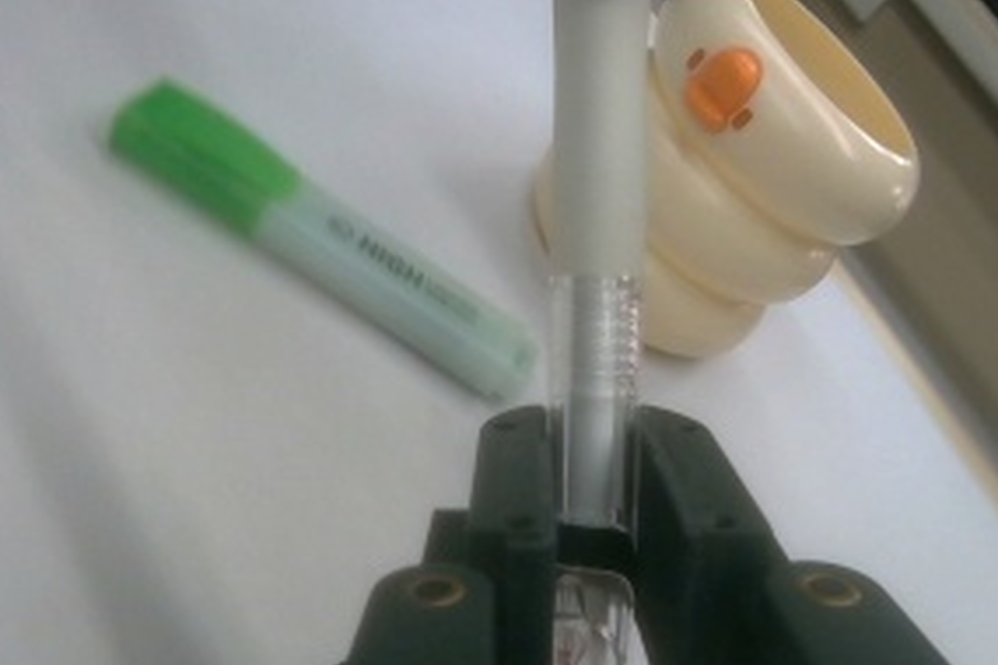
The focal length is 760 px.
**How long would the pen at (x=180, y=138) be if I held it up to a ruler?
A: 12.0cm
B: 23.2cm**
A

